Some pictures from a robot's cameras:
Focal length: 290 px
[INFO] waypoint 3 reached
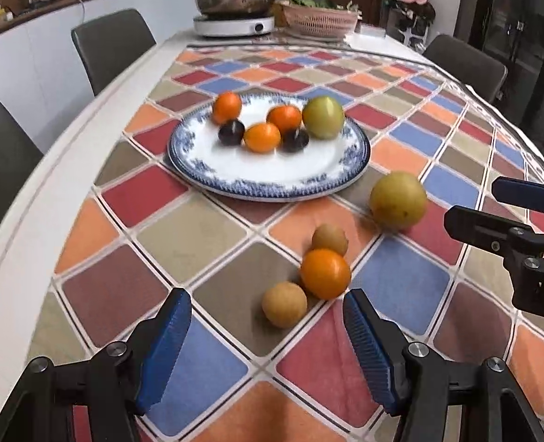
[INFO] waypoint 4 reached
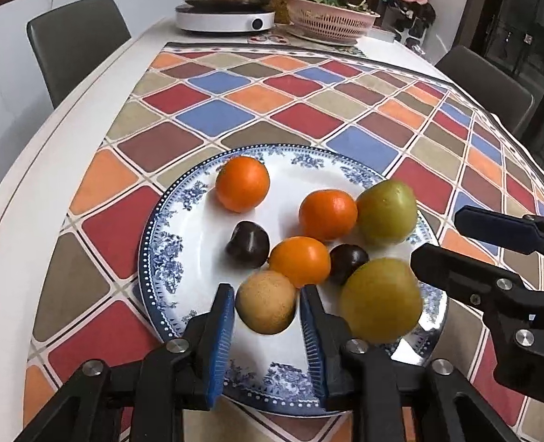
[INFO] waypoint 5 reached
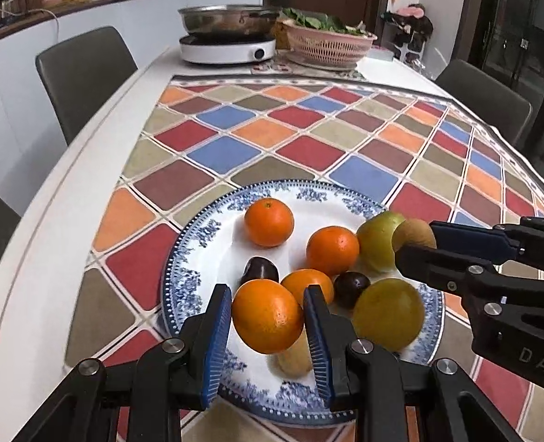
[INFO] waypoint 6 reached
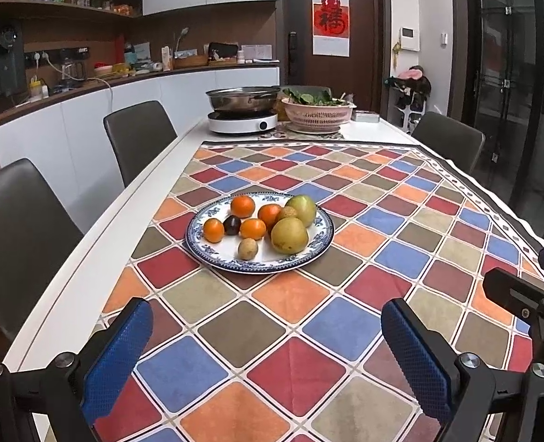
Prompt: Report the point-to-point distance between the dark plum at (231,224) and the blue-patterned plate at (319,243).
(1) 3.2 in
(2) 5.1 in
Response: (2) 5.1 in

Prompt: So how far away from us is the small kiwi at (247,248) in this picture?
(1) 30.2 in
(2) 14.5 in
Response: (2) 14.5 in

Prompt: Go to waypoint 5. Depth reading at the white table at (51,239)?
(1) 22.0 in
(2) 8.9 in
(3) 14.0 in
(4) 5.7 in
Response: (2) 8.9 in

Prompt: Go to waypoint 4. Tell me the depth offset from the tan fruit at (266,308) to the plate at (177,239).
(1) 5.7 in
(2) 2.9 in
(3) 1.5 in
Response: (2) 2.9 in

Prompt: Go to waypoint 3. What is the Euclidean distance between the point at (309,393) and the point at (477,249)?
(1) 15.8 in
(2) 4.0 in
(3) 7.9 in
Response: (3) 7.9 in

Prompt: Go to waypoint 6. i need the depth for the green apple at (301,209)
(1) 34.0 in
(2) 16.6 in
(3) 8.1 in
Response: (2) 16.6 in

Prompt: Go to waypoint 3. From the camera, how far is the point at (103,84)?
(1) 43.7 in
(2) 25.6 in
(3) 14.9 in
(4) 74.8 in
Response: (2) 25.6 in

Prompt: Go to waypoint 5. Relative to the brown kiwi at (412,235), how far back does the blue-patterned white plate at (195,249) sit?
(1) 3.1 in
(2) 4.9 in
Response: (1) 3.1 in

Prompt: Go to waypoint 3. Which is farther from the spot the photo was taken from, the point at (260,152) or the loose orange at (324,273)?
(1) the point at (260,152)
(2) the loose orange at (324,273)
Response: (1) the point at (260,152)

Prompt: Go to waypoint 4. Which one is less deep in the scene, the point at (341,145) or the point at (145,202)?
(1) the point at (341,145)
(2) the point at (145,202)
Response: (2) the point at (145,202)

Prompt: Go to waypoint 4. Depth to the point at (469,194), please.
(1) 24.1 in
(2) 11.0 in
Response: (2) 11.0 in

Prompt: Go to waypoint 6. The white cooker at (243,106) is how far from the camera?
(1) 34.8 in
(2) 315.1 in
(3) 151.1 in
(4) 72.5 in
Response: (1) 34.8 in

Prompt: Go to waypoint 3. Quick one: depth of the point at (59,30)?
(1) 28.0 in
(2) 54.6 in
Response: (1) 28.0 in

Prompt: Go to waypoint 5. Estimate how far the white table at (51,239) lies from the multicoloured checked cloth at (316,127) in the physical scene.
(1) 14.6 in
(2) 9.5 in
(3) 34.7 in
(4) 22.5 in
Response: (1) 14.6 in

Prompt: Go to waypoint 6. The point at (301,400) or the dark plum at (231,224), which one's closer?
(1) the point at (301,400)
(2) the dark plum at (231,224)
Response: (1) the point at (301,400)

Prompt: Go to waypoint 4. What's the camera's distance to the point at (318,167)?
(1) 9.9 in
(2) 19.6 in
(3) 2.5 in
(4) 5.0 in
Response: (1) 9.9 in

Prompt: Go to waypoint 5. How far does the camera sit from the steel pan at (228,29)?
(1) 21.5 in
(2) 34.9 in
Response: (1) 21.5 in

